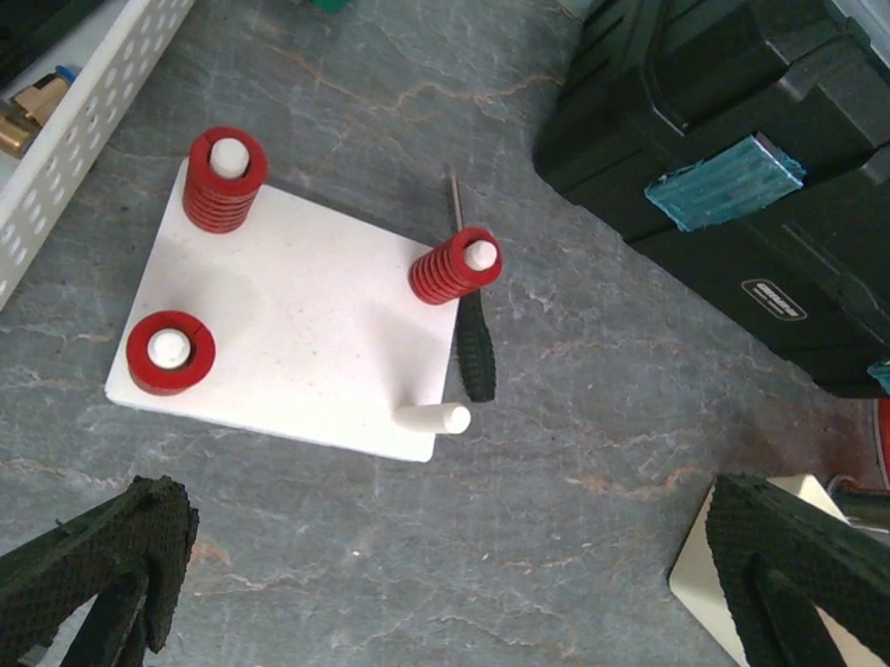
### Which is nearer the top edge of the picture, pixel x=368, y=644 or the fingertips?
The fingertips.

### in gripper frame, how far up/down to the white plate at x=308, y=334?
Down 4.7 cm.

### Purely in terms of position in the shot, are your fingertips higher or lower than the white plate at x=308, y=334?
Lower.

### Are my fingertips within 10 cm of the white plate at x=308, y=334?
No.

